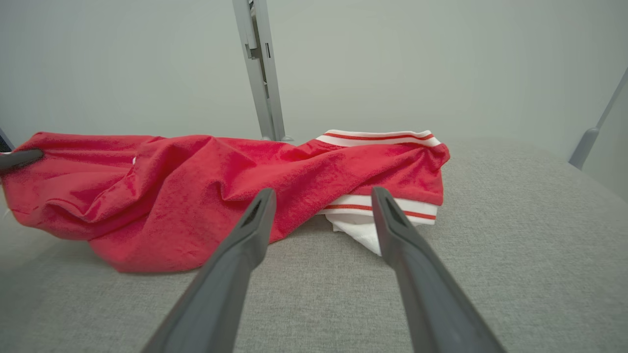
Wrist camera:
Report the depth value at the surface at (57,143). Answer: Estimated at 22.9cm.
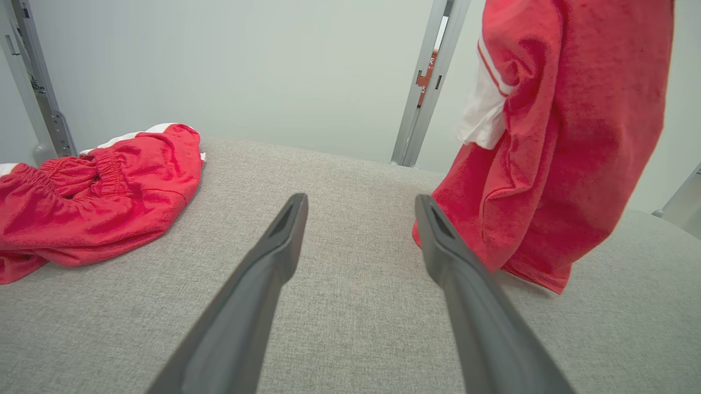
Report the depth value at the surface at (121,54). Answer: Estimated at 65.2cm.
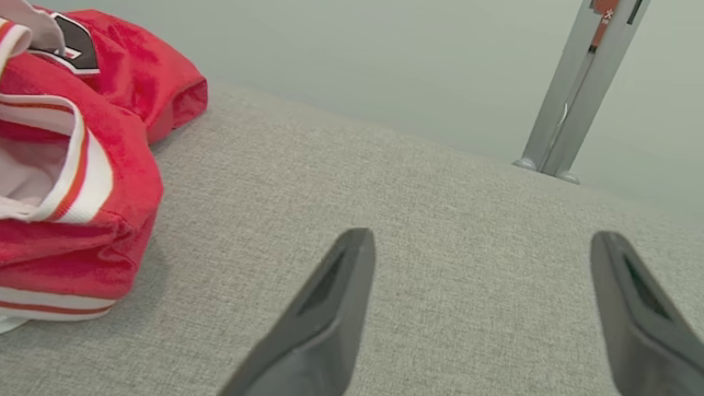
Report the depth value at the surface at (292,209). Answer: Estimated at 32.9cm.
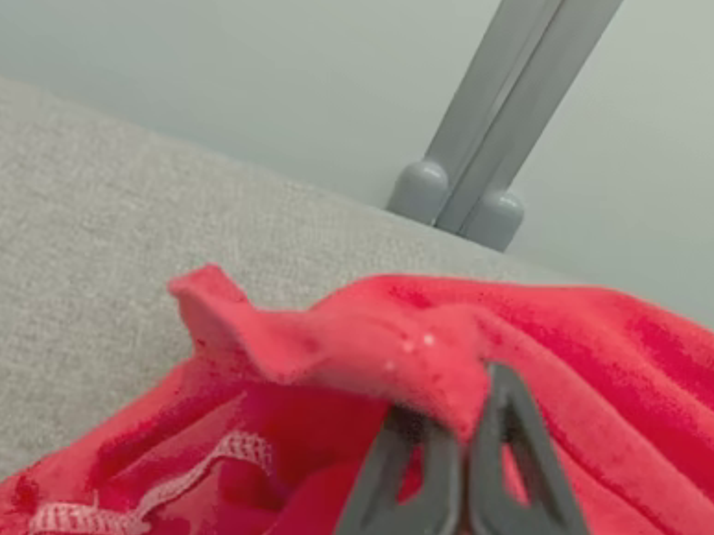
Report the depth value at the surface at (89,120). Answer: Estimated at 39.5cm.
